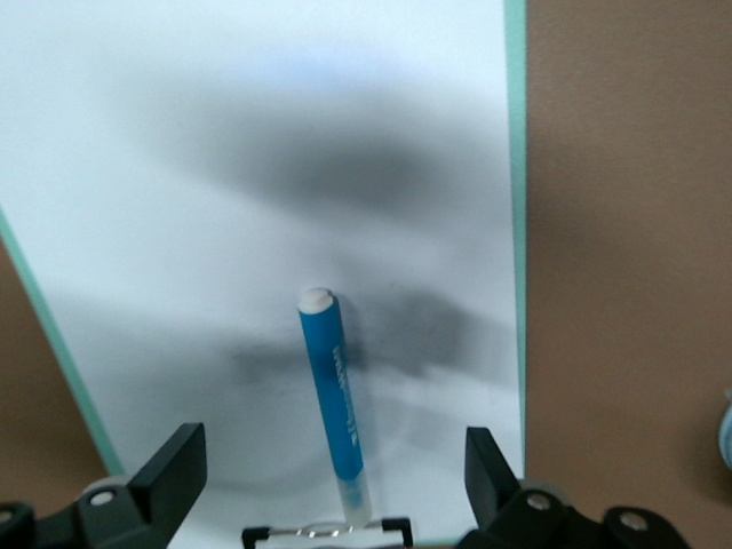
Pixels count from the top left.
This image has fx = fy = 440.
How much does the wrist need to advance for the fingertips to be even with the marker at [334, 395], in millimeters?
The marker at [334, 395]: 36mm.
